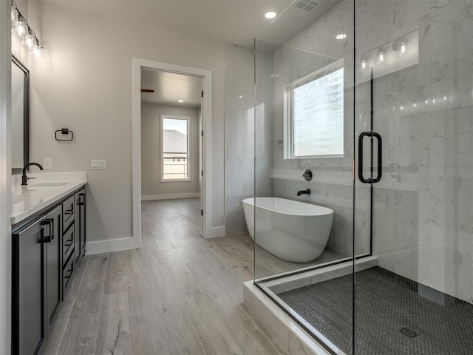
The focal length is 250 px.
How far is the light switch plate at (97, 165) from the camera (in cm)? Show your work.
Opposite edges: (90, 164), (106, 164)
Physical size ≈ 18.6 cm
Apparent size = 106 − 90 = 16 px
Depth = focal length × physical size / apparent size = 250 × 18.6 / 16 = 290.6 cm
